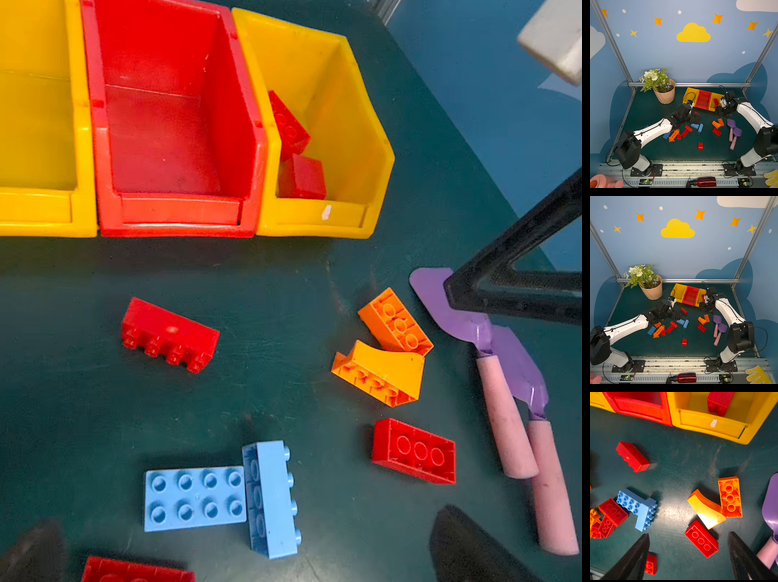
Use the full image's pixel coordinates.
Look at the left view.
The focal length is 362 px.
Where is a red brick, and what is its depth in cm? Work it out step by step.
Location: (170, 333)
Edges: (123, 319), (213, 355)
Span in the image = sqrt((213 - 123)**2 + (355 - 319)**2) = 97 px
True span ~ 6.3 cm
Depth = focal length * true span / span in the image = 362 * 6.3 / 97 = 23.5 cm
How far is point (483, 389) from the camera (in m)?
0.34
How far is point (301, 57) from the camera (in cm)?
34.6
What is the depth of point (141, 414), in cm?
25.1
